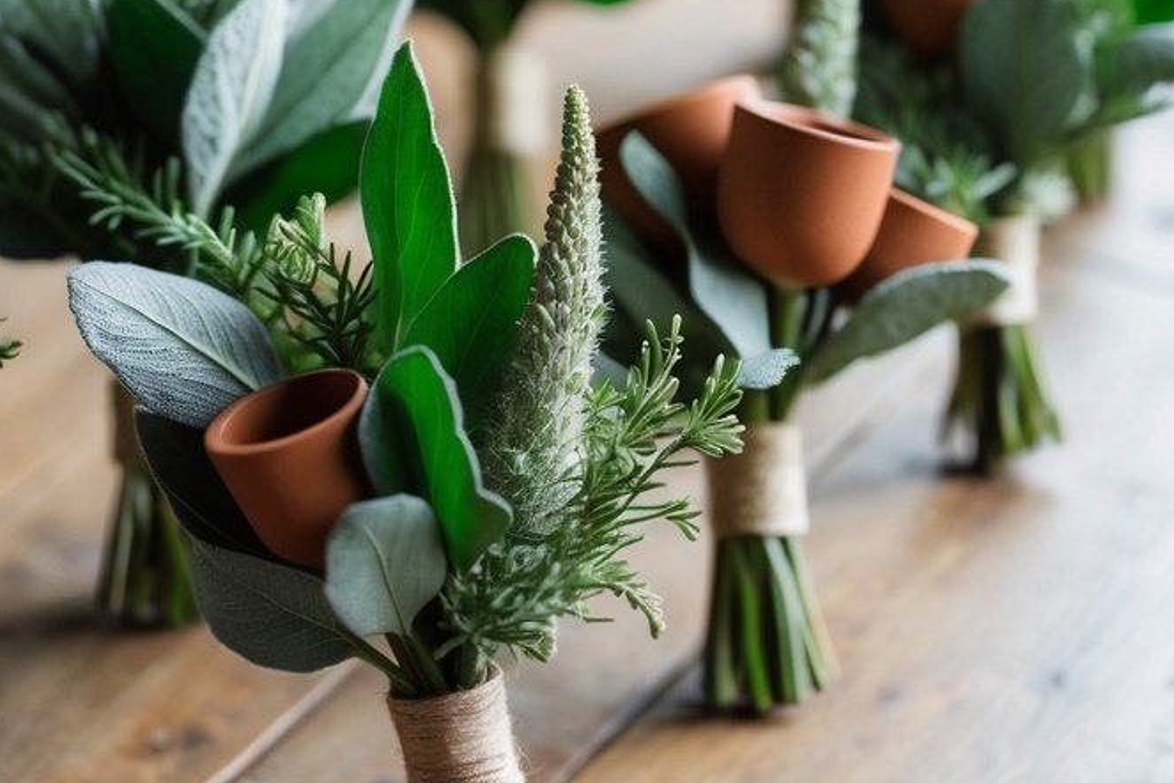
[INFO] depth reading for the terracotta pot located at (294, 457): 58.9 cm
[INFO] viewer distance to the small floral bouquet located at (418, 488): 59.9 cm
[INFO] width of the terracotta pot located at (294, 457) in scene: 3.1 cm
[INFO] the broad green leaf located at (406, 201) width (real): 1.7 cm
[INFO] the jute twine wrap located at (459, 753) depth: 62.4 cm
